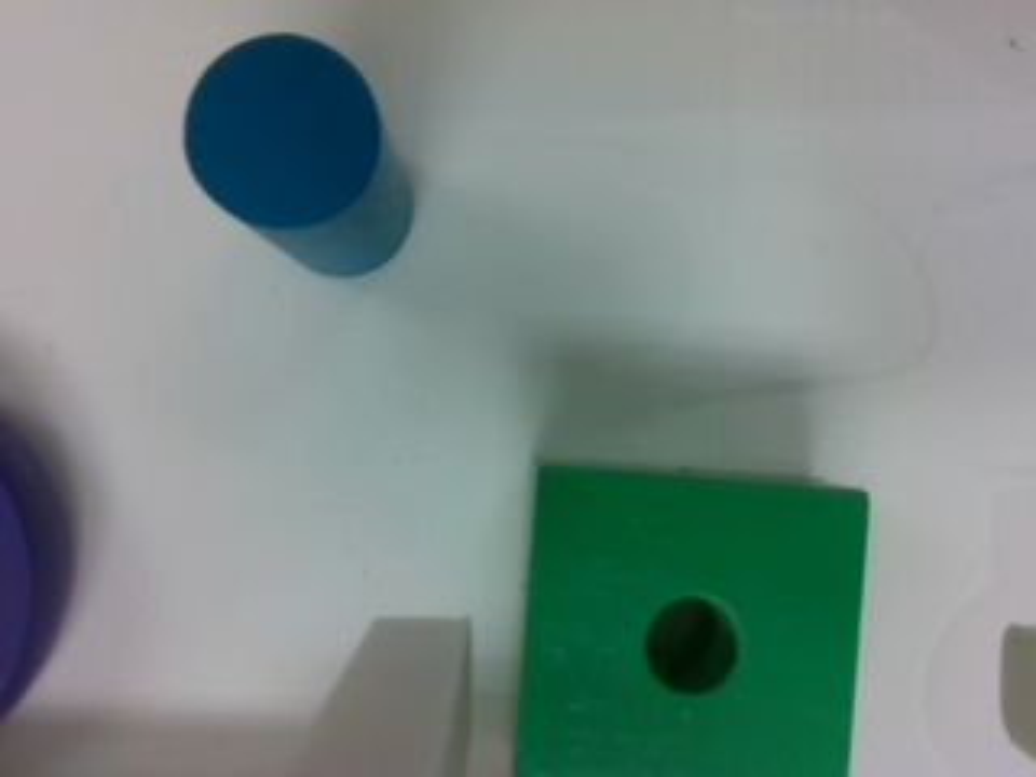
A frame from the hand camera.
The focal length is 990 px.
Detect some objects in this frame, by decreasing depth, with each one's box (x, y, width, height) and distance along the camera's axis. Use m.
green block with hole: [515, 466, 353, 311], 0.202 m
purple round object: [0, 421, 71, 298], 0.189 m
blue cylinder: [185, 36, 226, 239], 0.147 m

